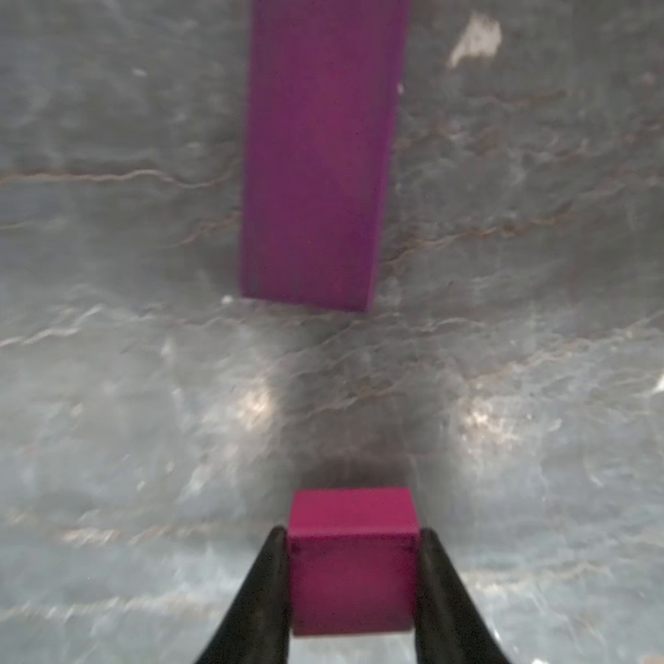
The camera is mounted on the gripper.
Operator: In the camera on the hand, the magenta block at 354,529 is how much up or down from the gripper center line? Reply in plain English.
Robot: Move 1.2cm up.
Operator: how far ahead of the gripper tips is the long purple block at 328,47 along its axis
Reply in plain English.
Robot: 2.1cm in the pointing direction.
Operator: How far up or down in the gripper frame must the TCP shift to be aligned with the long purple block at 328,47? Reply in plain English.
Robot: About 10.1cm up.
